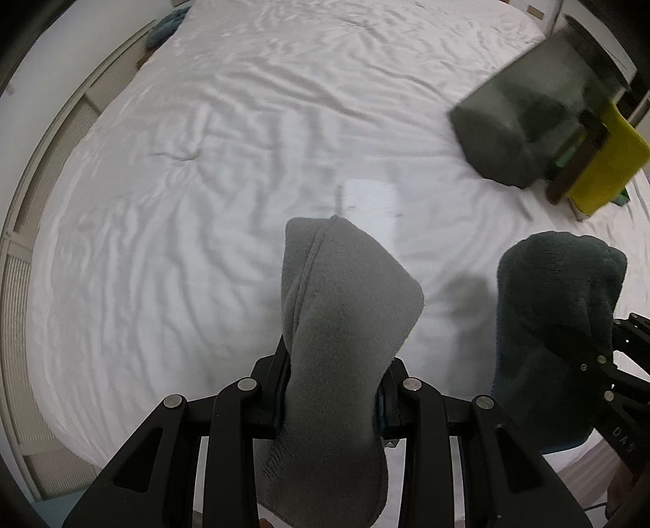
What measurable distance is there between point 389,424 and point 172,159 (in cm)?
34.0

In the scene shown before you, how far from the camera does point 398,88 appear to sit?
26.2 cm

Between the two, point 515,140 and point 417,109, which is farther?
point 417,109

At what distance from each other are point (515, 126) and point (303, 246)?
0.251 m

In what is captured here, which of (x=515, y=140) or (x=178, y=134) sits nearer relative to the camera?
(x=515, y=140)

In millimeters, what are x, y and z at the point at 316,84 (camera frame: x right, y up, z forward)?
(-11, 258, 268)

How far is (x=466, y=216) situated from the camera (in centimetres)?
21.2

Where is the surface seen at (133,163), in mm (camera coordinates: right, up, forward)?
(-277, 162, 260)

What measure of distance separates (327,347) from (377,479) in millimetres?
50

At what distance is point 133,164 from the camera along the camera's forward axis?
0.853 ft

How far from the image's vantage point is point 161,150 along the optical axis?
0.843 feet

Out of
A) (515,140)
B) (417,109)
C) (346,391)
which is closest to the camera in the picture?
(346,391)

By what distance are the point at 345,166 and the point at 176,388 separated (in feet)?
0.873

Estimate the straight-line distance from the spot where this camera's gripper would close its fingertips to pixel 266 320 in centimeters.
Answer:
8.3

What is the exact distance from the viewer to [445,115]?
0.247 m

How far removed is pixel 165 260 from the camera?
0.216 meters

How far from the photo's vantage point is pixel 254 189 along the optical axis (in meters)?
0.230

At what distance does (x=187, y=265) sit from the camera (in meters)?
0.214

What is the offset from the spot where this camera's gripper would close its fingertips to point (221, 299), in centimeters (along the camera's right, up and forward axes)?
(-8.9, 1.3, 7.5)

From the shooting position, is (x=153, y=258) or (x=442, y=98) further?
(x=442, y=98)

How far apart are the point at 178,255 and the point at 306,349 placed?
0.198 m

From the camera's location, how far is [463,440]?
2.41 inches

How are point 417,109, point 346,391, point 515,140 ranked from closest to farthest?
point 346,391
point 515,140
point 417,109

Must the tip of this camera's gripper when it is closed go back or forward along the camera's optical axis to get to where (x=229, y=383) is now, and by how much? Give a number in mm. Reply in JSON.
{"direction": "forward", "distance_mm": 54}

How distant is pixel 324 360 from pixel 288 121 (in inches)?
10.71

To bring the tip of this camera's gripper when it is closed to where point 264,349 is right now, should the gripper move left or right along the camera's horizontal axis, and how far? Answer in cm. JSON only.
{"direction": "left", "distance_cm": 4.8}

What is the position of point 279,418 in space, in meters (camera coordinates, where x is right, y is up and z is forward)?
(-0.014, -0.046, 0.071)
